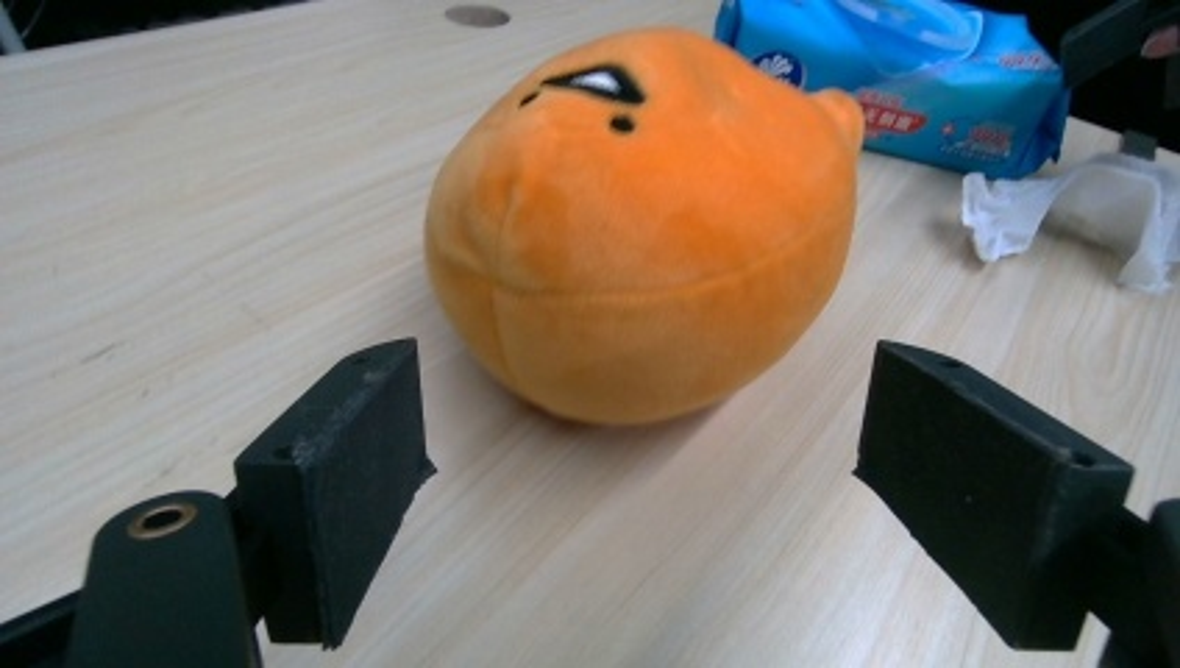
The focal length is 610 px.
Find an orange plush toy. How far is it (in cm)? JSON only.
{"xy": [644, 193], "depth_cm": 13.5}
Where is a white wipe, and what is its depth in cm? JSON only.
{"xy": [1111, 196], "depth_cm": 29.3}
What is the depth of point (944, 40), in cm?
34.8
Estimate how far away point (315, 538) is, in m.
0.066
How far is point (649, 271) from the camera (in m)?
0.136
